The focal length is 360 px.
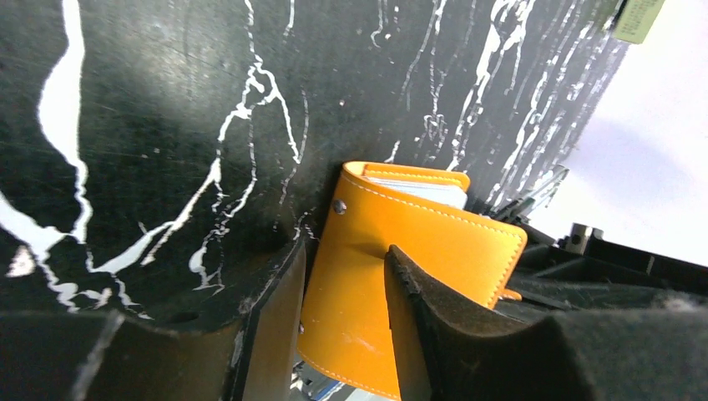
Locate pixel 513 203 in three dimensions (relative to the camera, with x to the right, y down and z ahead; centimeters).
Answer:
(22.1, -0.1, 47.9)

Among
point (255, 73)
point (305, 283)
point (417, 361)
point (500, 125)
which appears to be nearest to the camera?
point (417, 361)

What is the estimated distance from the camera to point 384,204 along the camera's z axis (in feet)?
0.473

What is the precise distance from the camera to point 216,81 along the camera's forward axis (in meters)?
0.092

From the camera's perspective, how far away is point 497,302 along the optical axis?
0.171 metres

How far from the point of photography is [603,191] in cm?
66.3

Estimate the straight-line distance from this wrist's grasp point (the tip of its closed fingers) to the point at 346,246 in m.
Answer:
0.006

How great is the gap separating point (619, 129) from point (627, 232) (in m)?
0.189

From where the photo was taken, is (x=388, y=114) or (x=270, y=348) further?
(x=388, y=114)

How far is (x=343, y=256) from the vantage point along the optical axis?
157mm

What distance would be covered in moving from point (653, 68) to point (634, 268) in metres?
0.557

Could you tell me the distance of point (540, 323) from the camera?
3.5cm

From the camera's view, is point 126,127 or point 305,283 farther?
point 305,283

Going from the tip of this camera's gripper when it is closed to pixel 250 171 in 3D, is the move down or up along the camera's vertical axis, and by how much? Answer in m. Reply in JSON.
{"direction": "up", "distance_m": 0.028}

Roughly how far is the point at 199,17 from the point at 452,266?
0.409 feet

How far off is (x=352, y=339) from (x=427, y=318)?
0.346ft

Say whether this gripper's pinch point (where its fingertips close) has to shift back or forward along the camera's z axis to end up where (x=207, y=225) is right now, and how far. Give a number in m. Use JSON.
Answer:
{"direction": "back", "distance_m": 0.036}

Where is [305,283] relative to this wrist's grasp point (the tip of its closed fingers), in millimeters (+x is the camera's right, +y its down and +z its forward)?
(-18, 21, 27)

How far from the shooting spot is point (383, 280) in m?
0.155

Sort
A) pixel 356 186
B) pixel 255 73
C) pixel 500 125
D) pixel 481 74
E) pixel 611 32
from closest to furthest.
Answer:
1. pixel 255 73
2. pixel 356 186
3. pixel 481 74
4. pixel 500 125
5. pixel 611 32

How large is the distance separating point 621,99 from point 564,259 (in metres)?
0.557

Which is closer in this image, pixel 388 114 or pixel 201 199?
pixel 201 199

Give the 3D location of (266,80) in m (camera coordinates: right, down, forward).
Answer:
(-0.023, -0.035, 0.102)

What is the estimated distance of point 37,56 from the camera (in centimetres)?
6.4

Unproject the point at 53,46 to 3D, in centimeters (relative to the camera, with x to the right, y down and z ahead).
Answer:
(-5.4, -2.9, 6.5)

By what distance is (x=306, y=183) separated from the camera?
13.9 centimetres

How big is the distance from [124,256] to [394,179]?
10.5 cm
